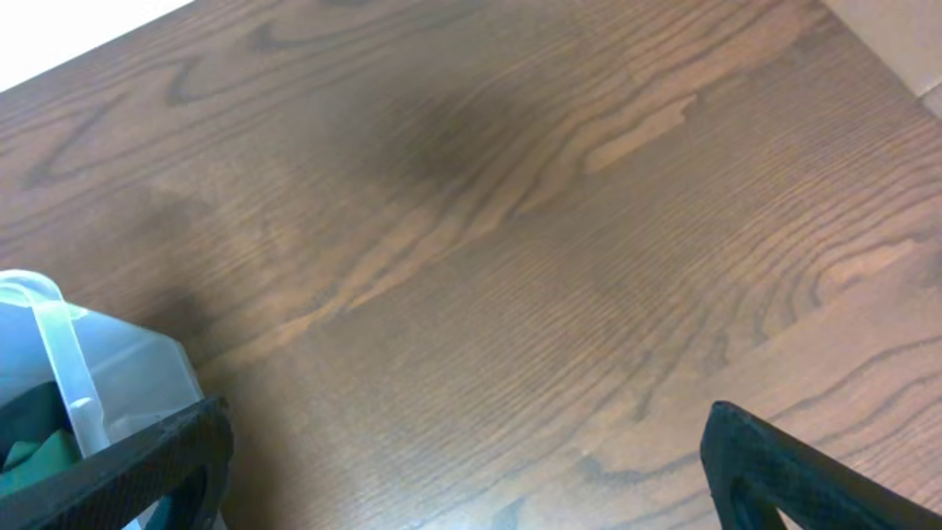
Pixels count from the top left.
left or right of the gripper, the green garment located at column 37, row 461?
left
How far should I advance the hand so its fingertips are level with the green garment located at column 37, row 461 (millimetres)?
84 millimetres
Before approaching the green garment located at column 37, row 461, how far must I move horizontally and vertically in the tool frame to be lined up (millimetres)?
left: 194 millimetres / down: 99 millimetres
